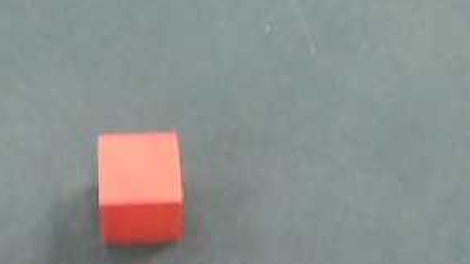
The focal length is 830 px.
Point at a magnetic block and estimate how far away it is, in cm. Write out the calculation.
Position in the image: (139, 166)
Edge pixels: (141, 132), (141, 243)
Apparent size = 243 - 132 = 111 px
Real size ≈ 4.8 cm
Depth = focal length · real size / apparent size = 830 · 4.8 / 111 = 35.9 cm
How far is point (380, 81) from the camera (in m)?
0.414
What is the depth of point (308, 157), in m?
0.386
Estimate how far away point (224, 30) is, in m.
0.437
